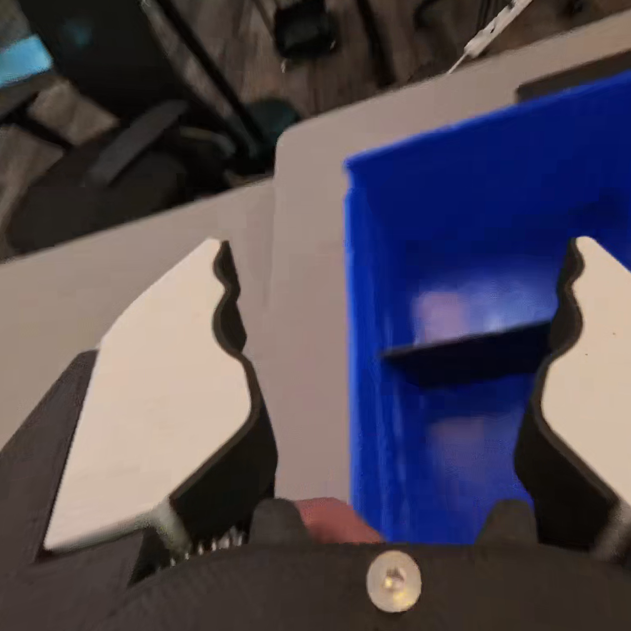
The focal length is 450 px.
Q1. Could you tell me how far apart the point at (489, 38) and the point at (344, 86) really are?
[A] 646 millimeters
[B] 1859 millimeters
[C] 1095 millimeters
[D] 3154 millimeters
A1. [A] 646 millimeters

Q2. Please tell me the depth of the point at (283, 69) as seen from the camera.
[A] 2019 millimeters
[B] 6575 millimeters
[C] 1119 millimeters
[D] 3644 millimeters
A2. [A] 2019 millimeters

Q3. Find the distance between the point at (484, 363) and the camera.
[A] 168 millimeters
[B] 415 millimeters
[C] 264 millimeters
A3. [C] 264 millimeters

Q4. Camera-to-point at (390, 209) range?
[A] 338 millimeters
[B] 226 millimeters
A4. [A] 338 millimeters

Q5. How far is the point at (390, 209) located from the point at (139, 417)?
[A] 546 millimeters
[B] 1027 millimeters
[C] 290 millimeters
[D] 154 millimeters
A5. [C] 290 millimeters

